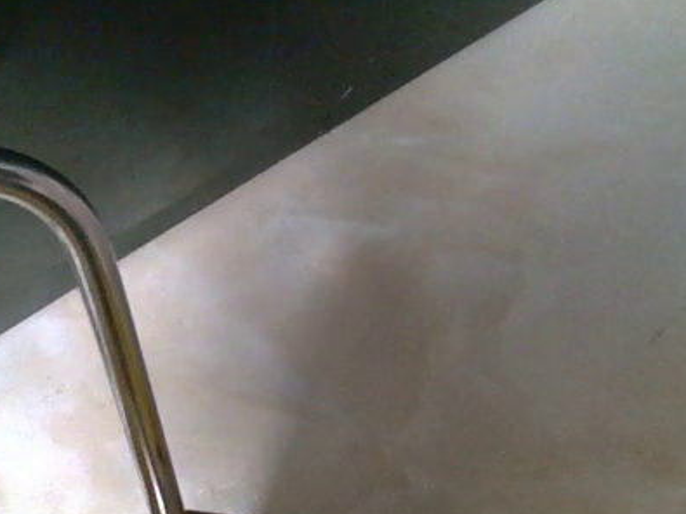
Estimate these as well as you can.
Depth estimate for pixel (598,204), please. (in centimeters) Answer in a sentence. In camera coordinates, pixel (598,204) has a depth of 8.8 centimeters.
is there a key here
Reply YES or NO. NO
